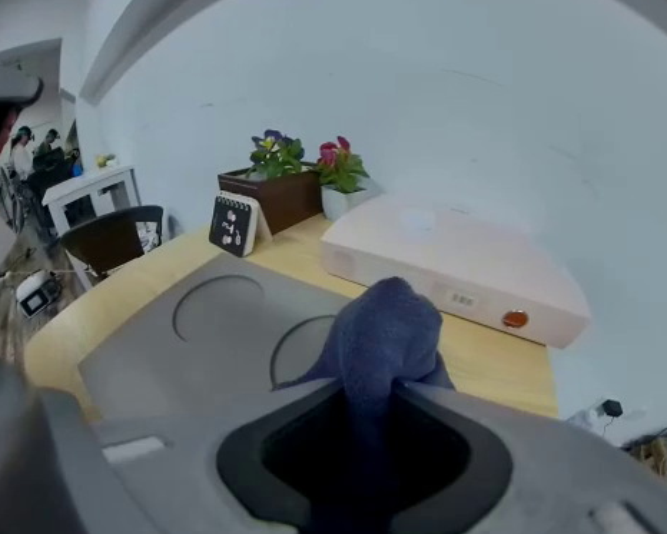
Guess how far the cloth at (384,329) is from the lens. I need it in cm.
9.3cm.
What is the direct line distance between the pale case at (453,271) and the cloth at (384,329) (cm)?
14.5cm.
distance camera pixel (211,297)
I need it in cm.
18.4cm.
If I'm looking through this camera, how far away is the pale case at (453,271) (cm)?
19.7cm.
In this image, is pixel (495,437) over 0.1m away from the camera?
Nope.
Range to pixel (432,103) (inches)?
11.8in.
